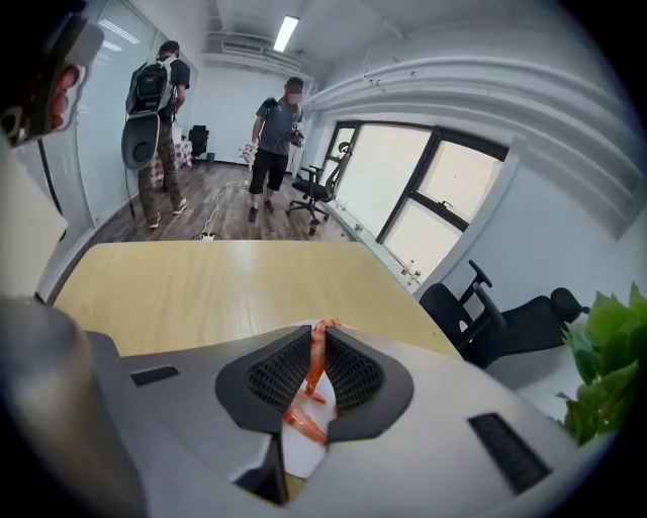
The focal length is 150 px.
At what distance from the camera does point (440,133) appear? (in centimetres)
Estimated at 119.8 cm.
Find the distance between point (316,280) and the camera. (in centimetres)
Looks like 24.5 cm.
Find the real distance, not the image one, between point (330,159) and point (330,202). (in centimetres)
Estimated: 137.0 cm.
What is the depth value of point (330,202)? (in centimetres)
289.2 cm.
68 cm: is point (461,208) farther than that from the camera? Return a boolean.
True
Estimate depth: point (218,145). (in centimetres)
Its depth is about 301.3 cm.
